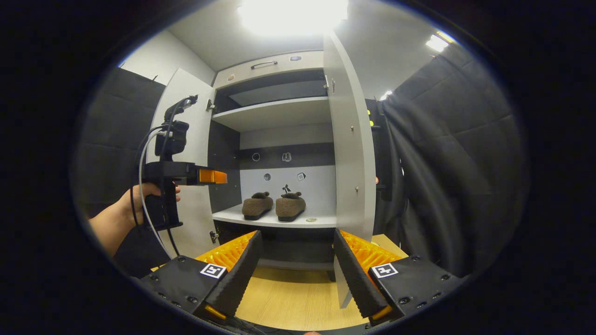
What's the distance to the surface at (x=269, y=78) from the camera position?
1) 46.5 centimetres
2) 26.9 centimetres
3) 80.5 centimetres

1

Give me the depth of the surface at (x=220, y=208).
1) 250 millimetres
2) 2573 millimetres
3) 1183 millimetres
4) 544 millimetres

4

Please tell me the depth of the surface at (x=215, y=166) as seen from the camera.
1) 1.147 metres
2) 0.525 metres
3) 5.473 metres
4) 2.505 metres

2

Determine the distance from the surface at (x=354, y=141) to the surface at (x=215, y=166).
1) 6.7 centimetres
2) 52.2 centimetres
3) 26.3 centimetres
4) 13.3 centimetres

2

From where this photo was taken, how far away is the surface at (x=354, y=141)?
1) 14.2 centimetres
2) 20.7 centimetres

2

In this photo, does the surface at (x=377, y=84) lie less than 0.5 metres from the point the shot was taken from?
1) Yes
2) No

2

